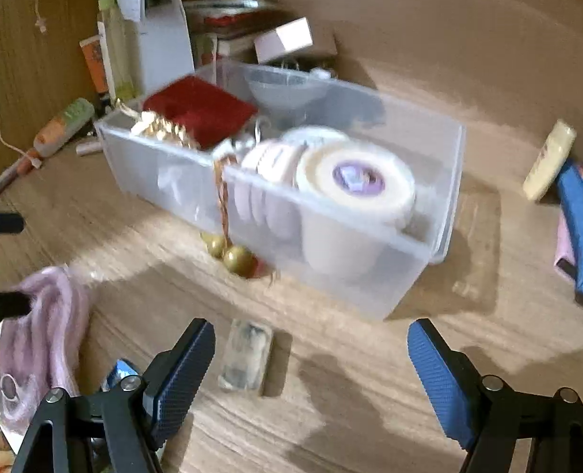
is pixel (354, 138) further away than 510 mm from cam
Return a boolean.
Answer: false
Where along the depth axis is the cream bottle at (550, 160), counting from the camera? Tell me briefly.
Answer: Seen from the camera, the cream bottle at (550, 160) lies at a depth of 209 mm.
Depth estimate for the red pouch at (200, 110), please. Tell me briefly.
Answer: The camera sees the red pouch at (200, 110) at a depth of 202 mm.
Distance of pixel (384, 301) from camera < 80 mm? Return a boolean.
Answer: false
